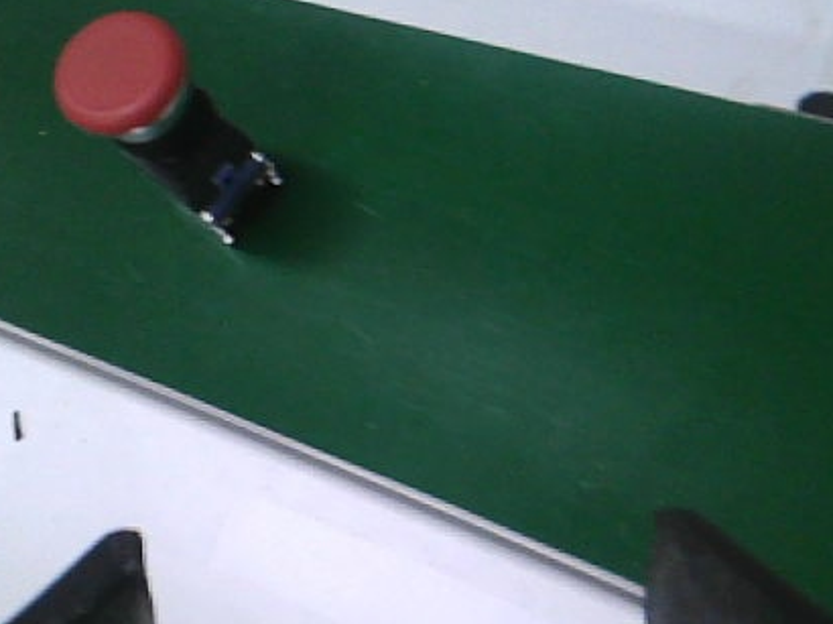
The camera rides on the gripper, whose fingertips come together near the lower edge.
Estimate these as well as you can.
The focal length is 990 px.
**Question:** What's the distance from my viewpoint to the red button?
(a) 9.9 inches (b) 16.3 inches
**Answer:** a

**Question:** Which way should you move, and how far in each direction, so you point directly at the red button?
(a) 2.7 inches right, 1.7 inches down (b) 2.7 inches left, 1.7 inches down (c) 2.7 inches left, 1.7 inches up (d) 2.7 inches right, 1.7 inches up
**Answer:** c

